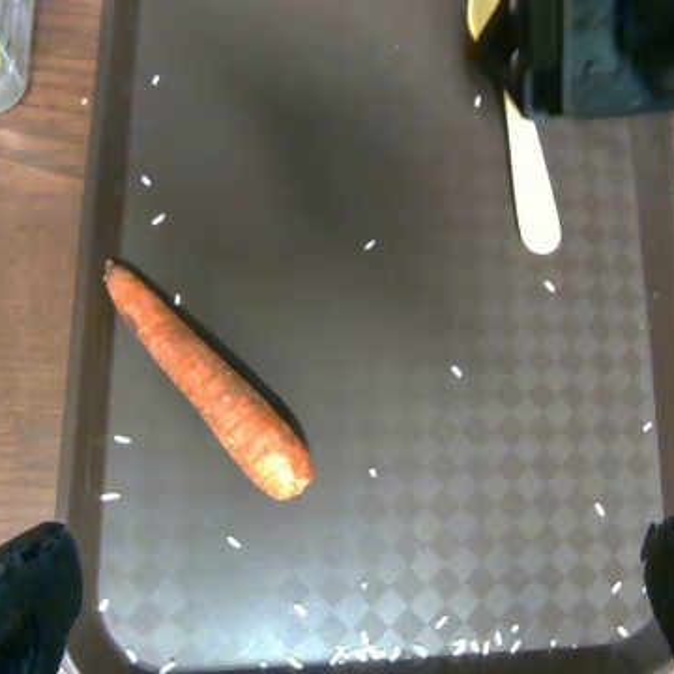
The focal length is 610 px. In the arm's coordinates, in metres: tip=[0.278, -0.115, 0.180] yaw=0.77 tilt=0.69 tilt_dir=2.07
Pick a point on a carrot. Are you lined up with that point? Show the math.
Carrot: at (261, 440)
Spot straight below the gripper: (270, 495)
Offset right in the image ≈ -0.005 m
Offset up in the image ≈ 0.022 m
Image right, in the arm's axes = (cos(yaw), sin(yaw)) = (cos(0.77), sin(0.77)) = (0.718, 0.696)
Image up, in the arm's axes = (-sin(yaw), cos(yaw)) = (-0.696, 0.718)
Move = offset right × image right + offset up × image up = -0.005 × (0.718, 0.696) + 0.022 × (-0.696, 0.718) = (-0.019, 0.012) m
New position = tip + move = (0.278, -0.115) + (-0.019, 0.012) = (0.259, -0.103) m
Length of the move = √((-0.019)² + 0.012²) = 0.022 m
Lined up (within 0.02 m)? 0.022 ≥ 0.02, so no
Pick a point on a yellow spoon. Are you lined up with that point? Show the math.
Yellow spoon: at (538, 223)
Spot straight below the gripper: (270, 495)
Offset right in the image ≈ 0.134 m
Offset up in the image ≈ 0.137 m
Image right, in the arm's axes = (cos(yaw), sin(yaw)) = (cos(0.77), sin(0.77)) = (0.718, 0.696)
Image up, in the arm's axes = (-sin(yaw), cos(yaw)) = (-0.696, 0.718)
Move = offset right × image right + offset up × image up = 0.134 × (0.718, 0.696) + 0.137 × (-0.696, 0.718) = (0.001, 0.192) m
New position = tip + move = (0.278, -0.115) + (0.001, 0.192) = (0.279, 0.077) m
Length of the move = √(0.001² + 0.192²) = 0.192 m
Lined up (within 0.02 m)? 0.192 ≥ 0.02, so no
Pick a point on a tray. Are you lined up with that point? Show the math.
Tray: at (302, 115)
Spot straight below the gripper: (270, 495)
Offset right in the image ≈ 0.010 m
Offset up in the image ≈ 0.185 m
Image right, in the arm's axes = (cos(yaw), sin(yaw)) = (cos(0.77), sin(0.77)) = (0.718, 0.696)
Image up, in the arm's axes = (-sin(yaw), cos(yaw)) = (-0.696, 0.718)
Move = offset right × image right + offset up × image up = 0.010 × (0.718, 0.696) + 0.185 × (-0.696, 0.718) = (-0.122, 0.140) m
New position = tip + move = (0.278, -0.115) + (-0.122, 0.140) = (0.156, 0.025) m
Length of the move = √((-0.122)² + 0.140²) = 0.186 m
Lined up (within 0.02 m)? 0.186 ≥ 0.02, so no
